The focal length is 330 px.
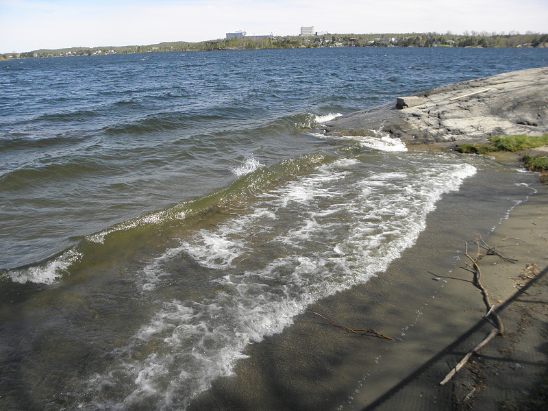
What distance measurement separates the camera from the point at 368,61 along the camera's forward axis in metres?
62.8

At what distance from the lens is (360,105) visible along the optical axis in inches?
853

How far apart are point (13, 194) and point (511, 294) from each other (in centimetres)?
1118

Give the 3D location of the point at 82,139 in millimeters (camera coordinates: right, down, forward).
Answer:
(-8034, -2774, 13750)

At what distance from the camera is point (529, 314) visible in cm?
395

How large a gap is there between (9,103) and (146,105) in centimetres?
1011

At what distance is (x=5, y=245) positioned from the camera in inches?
252

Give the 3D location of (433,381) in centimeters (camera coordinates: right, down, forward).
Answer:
(159, 175, 326)

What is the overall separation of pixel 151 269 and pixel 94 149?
8755 millimetres

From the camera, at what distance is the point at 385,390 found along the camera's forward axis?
3213mm

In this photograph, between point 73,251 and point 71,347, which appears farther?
point 73,251

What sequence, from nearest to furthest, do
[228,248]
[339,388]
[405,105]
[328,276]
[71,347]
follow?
[339,388]
[71,347]
[328,276]
[228,248]
[405,105]

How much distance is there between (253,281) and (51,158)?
9848 millimetres

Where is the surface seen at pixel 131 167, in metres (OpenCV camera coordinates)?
(-4.70, -1.25, 10.78)

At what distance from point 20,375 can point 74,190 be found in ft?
21.2

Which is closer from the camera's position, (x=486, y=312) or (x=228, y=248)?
(x=486, y=312)

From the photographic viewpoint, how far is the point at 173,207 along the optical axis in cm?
750

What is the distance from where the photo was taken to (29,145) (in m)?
12.9

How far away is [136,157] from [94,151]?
1721 mm

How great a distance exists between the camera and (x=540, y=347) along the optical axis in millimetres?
3490

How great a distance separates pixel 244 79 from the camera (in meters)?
36.9

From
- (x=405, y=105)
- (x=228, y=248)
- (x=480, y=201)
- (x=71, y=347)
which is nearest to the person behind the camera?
(x=71, y=347)

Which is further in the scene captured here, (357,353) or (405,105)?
(405,105)
